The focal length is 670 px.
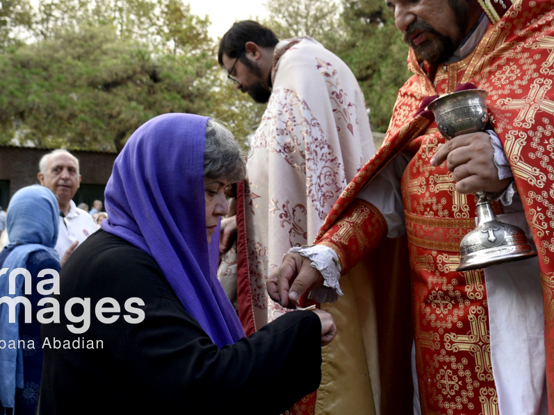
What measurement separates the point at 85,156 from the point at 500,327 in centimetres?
2108

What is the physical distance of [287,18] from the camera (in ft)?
72.1

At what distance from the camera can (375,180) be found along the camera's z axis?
2335 mm

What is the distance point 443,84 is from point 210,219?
0.95 metres

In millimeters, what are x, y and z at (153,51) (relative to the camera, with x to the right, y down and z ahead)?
(-4511, -5735, 24660)

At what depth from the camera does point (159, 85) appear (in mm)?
23969

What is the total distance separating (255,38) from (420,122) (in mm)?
1741

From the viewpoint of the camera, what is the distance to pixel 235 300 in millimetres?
3514

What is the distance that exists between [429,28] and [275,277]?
979 millimetres

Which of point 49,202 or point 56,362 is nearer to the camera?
point 56,362

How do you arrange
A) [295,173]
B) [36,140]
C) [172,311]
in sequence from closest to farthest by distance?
[172,311]
[295,173]
[36,140]

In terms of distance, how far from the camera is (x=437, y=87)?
2.32 metres

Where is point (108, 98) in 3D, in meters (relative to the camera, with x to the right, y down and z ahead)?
(-5.83, -3.79, 23.57)

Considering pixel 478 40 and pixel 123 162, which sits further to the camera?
pixel 478 40

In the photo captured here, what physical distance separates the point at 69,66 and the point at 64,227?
1993cm

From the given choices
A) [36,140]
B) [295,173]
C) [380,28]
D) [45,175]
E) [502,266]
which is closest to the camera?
[502,266]

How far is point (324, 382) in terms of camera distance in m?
2.16

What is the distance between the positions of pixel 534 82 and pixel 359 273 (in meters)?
0.88

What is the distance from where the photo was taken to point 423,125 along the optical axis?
2.17m

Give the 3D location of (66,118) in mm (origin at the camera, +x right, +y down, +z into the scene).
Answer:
(-7197, -3069, 23335)

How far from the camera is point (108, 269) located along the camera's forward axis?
5.59ft

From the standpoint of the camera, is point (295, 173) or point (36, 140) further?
point (36, 140)

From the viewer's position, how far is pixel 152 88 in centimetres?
2408
